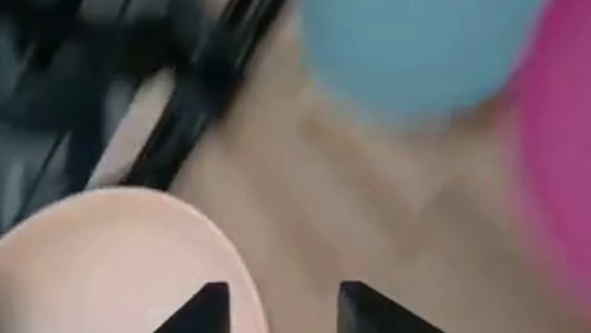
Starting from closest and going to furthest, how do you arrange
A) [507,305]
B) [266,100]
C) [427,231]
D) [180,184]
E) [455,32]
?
[455,32] → [507,305] → [427,231] → [266,100] → [180,184]

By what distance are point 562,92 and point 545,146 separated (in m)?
0.025

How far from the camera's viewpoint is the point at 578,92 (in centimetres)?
27.9

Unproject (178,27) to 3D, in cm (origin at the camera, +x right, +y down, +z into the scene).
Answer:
(-13.1, -15.5, 67.6)

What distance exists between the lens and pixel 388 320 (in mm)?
90

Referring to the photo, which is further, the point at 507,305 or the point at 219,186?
the point at 219,186

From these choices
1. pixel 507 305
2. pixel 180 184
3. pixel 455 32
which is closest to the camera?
pixel 455 32

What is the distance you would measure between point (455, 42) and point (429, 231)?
20.6 centimetres

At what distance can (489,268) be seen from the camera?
48.4 cm

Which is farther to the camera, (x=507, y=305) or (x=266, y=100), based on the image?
(x=266, y=100)

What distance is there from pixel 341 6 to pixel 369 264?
251 millimetres

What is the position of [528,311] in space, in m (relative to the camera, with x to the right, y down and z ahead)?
(0.169, 0.107, 0.457)

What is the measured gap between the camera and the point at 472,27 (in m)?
0.361

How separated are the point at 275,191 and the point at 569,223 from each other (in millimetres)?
420

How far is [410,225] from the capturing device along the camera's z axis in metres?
0.541

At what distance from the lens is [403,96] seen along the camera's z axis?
36.7cm

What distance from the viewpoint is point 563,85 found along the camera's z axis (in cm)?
28.0

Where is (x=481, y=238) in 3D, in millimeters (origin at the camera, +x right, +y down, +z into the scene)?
(145, 57, 493)

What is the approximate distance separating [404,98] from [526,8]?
0.257 ft

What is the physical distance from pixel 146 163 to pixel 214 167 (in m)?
0.101

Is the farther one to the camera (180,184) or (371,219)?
(180,184)

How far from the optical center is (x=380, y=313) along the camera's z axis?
0.304 ft

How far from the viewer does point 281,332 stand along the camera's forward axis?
615mm
